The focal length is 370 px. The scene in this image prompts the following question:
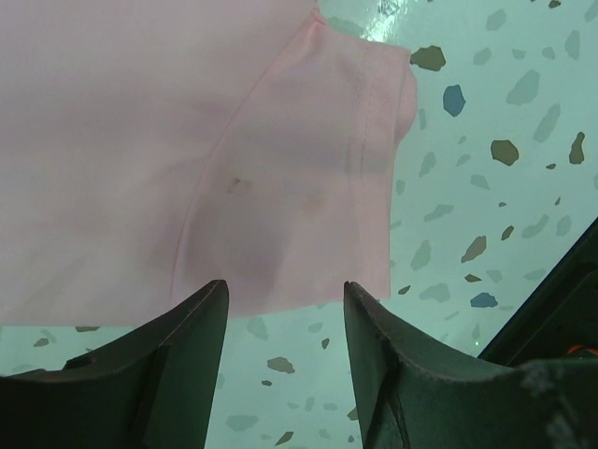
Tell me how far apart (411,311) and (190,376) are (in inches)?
6.95

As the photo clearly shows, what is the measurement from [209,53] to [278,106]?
1.50 inches

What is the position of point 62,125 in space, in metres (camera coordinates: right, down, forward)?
(-0.110, -0.046, 0.163)

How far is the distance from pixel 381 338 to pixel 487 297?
19.2cm

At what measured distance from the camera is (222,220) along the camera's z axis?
0.637 feet

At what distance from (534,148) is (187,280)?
0.211 meters

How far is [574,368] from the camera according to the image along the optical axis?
34 mm

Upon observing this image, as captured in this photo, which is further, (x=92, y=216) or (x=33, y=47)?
(x=92, y=216)

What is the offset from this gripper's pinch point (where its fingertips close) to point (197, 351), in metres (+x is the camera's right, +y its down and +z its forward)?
(-0.023, 0.011, -0.044)

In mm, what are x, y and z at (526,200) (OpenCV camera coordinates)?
(135, -16, 219)

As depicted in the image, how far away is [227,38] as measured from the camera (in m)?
0.160

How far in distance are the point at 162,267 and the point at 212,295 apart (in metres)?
0.090

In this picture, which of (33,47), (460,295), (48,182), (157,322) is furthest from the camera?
(460,295)

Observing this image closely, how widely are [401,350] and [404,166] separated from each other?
137 mm

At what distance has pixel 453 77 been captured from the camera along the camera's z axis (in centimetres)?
18.2

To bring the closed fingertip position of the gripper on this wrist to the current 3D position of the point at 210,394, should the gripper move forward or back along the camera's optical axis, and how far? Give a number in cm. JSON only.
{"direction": "back", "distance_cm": 2.8}

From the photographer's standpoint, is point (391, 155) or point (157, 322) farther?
point (391, 155)

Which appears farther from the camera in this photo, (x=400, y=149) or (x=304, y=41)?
(x=400, y=149)

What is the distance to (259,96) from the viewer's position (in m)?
0.172

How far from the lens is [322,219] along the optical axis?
0.666ft

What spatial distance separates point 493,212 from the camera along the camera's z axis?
219 mm

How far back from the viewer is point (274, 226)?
20.0 centimetres

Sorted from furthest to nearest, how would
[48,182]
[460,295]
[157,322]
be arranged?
1. [460,295]
2. [48,182]
3. [157,322]

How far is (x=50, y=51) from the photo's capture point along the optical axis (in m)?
0.151

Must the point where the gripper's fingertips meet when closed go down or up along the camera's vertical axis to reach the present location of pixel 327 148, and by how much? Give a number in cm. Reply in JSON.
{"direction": "up", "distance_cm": 6.5}

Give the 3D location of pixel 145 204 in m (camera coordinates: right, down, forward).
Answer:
(-0.081, -0.012, 0.184)

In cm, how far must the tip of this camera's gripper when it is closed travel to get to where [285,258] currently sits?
6.2
